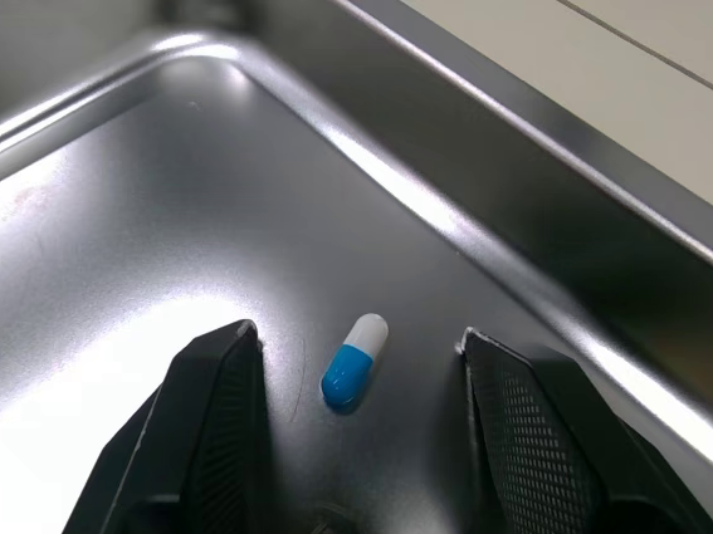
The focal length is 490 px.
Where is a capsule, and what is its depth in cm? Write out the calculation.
Location: (343, 380)
Edge pixels: (330, 405), (378, 315)
Apparent size = √((378 − 330)² + (405 − 315)²) = 102 px
Actual size ≈ 2.2 cm
Distance = focal length × actual size / apparent size = 490 × 2.2 / 102 = 10.6 cm
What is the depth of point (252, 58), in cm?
13.7
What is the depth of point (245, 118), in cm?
13.3
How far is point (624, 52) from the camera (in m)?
0.152
